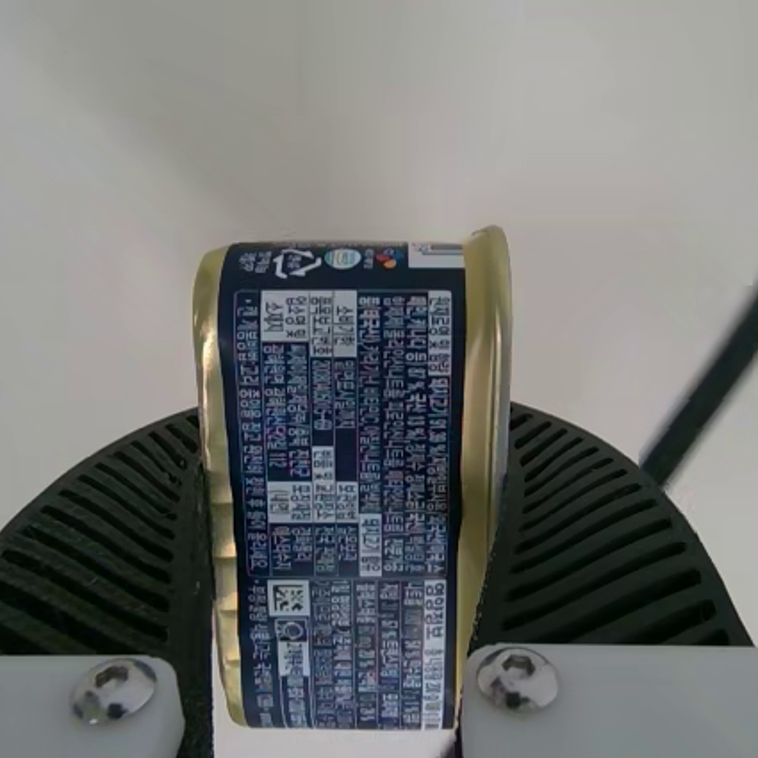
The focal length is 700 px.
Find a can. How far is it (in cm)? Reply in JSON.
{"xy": [352, 357], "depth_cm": 10.2}
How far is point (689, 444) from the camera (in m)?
0.298
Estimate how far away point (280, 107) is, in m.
0.223
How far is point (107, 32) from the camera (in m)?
0.205
